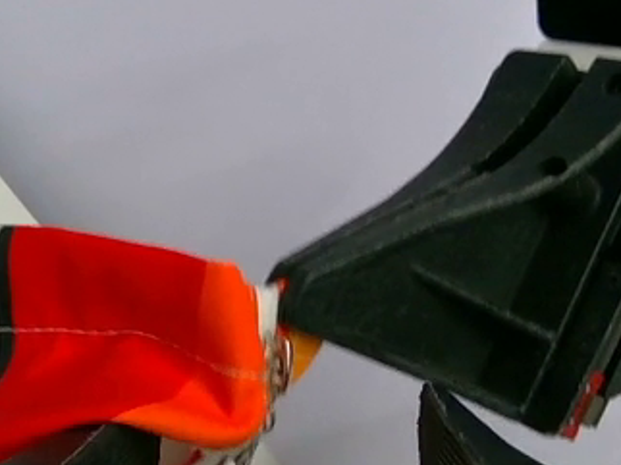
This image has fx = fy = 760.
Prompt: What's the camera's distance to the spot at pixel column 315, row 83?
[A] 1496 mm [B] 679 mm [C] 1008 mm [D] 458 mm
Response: B

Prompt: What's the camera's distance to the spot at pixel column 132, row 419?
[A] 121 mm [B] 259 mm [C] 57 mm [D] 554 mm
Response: A

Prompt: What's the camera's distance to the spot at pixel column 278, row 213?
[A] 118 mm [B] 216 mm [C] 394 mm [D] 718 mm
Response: D

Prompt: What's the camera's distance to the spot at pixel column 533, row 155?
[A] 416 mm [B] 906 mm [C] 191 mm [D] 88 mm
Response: C

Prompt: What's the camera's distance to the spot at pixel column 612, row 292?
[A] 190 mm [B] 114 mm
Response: A

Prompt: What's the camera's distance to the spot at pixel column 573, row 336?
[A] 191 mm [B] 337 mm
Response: A

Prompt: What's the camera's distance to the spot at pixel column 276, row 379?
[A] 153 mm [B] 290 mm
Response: A

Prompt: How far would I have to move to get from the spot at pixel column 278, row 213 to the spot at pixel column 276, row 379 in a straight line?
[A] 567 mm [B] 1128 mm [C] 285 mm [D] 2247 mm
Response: A

